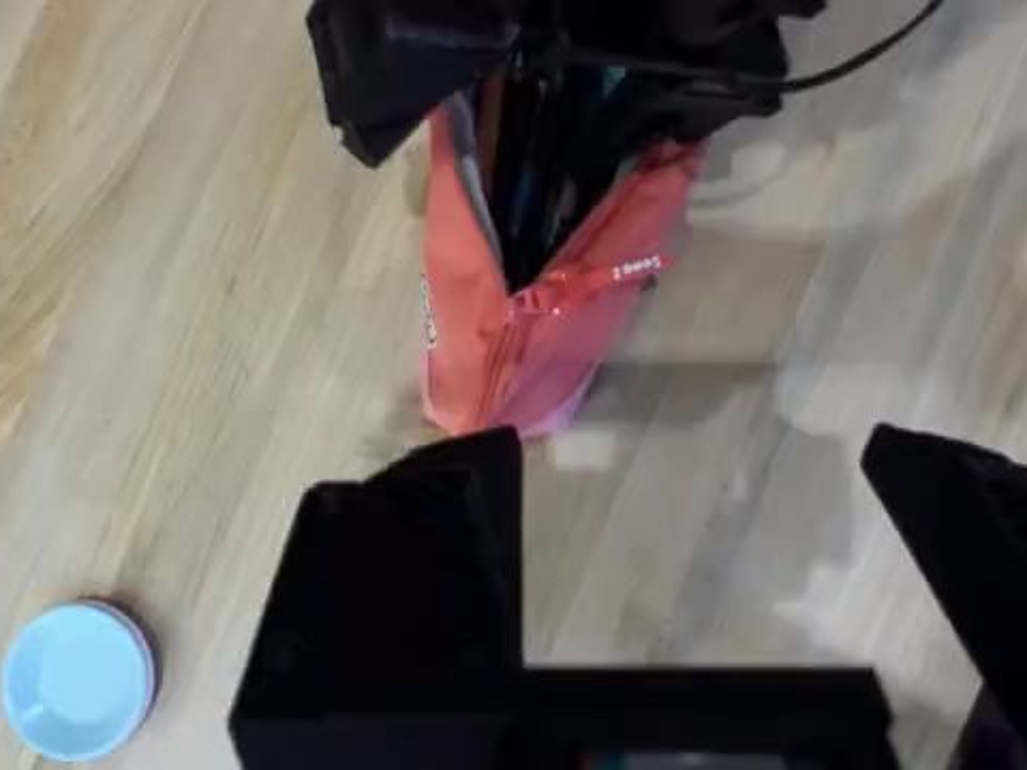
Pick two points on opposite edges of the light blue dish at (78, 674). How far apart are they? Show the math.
Physical span ≈ 8.4 cm
Opposite edges: (14, 724), (144, 638)
Span in the image = √((144 − 14)² + (724 − 638)²) = 156 px
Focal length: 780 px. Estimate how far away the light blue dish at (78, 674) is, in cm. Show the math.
Depth = focal length × physical span / span in the image = 780 × 8.4 / 156 = 42.0 cm
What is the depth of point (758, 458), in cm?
39.6
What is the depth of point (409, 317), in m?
0.417
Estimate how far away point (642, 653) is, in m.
0.396
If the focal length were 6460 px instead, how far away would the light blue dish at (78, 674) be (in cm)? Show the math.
Depth = focal length × physical span / span in the image = 6460 × 8.4 / 156 = 347.8 cm
